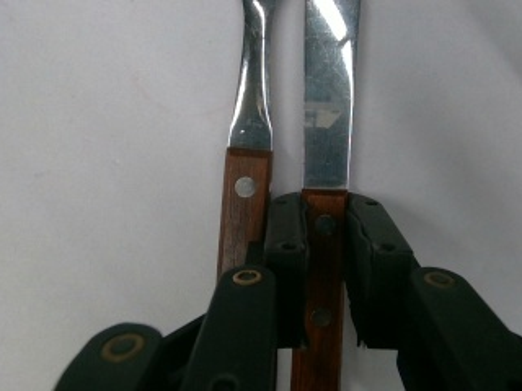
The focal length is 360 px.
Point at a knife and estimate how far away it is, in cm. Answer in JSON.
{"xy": [314, 355], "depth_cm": 8.7}
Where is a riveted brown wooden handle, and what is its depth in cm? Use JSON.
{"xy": [247, 162], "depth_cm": 9.4}
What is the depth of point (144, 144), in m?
0.10
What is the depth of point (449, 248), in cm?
10.8
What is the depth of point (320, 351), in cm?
8.7
